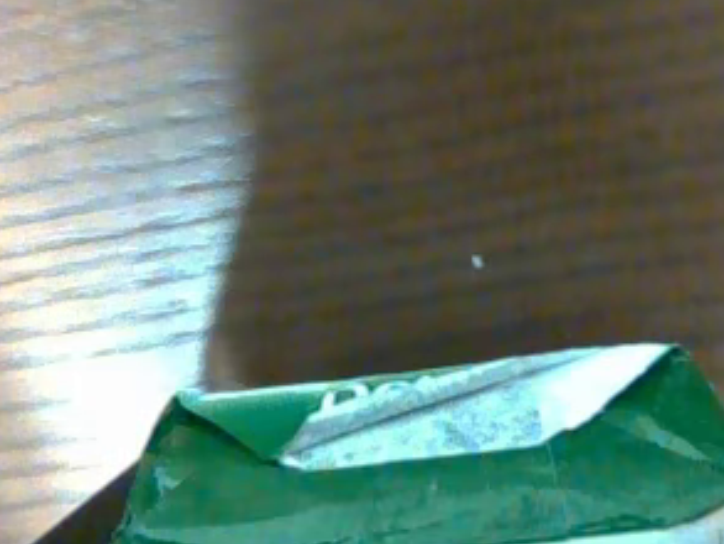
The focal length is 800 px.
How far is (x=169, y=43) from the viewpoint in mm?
90

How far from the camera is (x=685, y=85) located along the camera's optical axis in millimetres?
81

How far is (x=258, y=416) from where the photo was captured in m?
0.080

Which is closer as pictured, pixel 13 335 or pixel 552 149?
pixel 552 149

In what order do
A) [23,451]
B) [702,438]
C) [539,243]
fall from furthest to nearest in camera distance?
[23,451] > [539,243] > [702,438]

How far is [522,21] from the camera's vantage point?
8.1 cm

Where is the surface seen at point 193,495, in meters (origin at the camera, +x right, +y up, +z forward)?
(-0.015, -0.020, 0.074)

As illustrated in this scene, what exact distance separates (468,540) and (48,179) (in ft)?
0.215

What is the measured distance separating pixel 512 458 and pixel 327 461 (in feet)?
0.055

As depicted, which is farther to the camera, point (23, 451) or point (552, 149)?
point (23, 451)

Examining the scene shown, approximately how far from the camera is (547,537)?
6.5cm

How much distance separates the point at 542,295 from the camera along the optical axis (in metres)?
0.093

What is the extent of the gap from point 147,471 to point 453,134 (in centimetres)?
4.6

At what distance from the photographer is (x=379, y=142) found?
0.294 feet

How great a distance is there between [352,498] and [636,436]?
0.085ft

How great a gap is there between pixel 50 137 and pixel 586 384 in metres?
0.067

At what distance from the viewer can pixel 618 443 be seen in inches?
2.80

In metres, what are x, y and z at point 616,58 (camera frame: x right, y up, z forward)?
(0.027, 0.023, 0.081)

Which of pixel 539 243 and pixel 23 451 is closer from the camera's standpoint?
pixel 539 243

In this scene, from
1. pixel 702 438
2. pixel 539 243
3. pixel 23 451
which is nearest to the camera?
pixel 702 438

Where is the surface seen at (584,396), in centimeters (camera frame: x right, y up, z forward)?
(2.1, -1.2, 7.6)

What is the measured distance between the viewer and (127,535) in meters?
0.072
